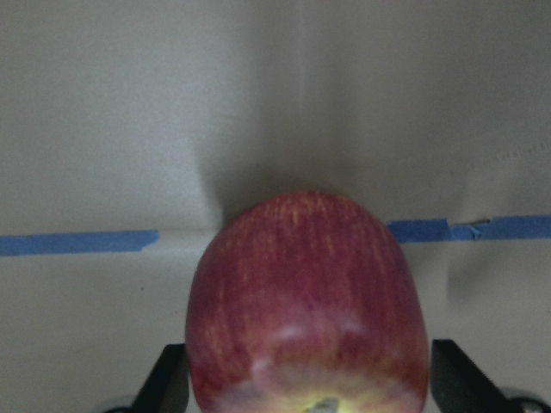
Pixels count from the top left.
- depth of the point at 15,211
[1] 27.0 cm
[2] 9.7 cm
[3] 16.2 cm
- 3
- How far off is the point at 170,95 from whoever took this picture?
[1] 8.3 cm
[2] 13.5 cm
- 2
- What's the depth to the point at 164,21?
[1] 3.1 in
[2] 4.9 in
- 2
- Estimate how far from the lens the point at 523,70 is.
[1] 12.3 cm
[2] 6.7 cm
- 1
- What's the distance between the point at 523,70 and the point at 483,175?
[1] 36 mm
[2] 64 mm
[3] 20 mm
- 1
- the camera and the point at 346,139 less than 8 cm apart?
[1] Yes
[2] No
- 2
